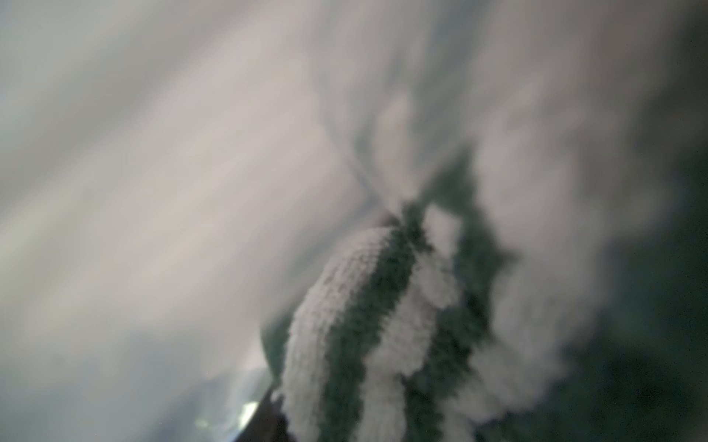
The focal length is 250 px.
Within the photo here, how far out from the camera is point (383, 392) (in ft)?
0.211

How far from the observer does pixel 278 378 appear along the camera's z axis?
0.212 ft

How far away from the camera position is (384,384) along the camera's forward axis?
0.217 ft

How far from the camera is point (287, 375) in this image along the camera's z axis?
6.9 centimetres

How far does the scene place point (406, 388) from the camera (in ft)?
0.248

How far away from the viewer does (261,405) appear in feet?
0.211

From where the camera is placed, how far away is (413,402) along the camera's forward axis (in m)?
0.076
